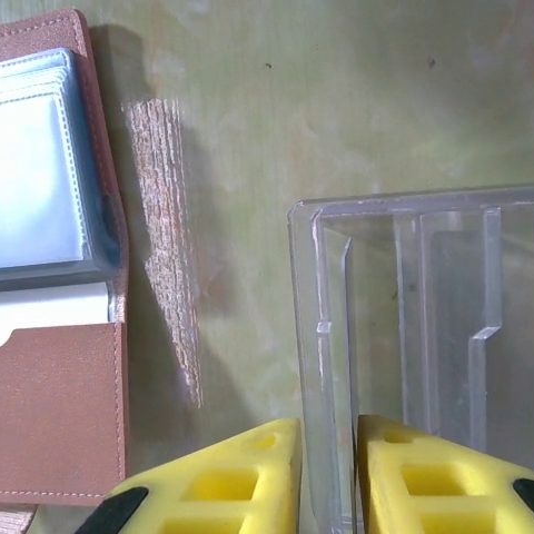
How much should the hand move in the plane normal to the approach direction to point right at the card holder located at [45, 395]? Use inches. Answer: Left 3.7 inches / down 1.1 inches
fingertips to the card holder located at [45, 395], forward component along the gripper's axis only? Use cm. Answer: 4.4 centimeters
